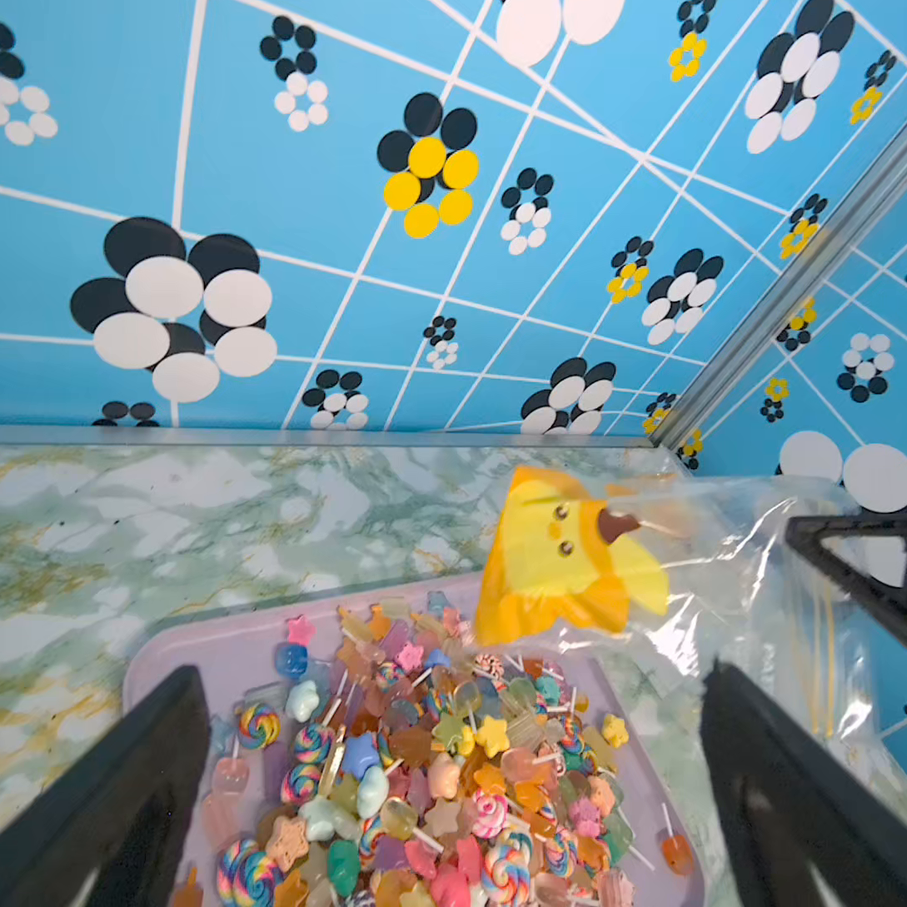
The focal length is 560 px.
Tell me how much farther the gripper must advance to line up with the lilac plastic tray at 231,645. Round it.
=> Estimated 22 centimetres.
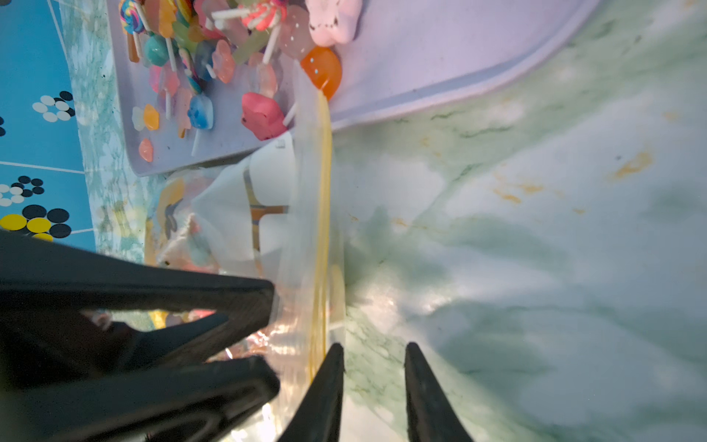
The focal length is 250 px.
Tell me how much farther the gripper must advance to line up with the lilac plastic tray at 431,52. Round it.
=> Estimated 4 centimetres.
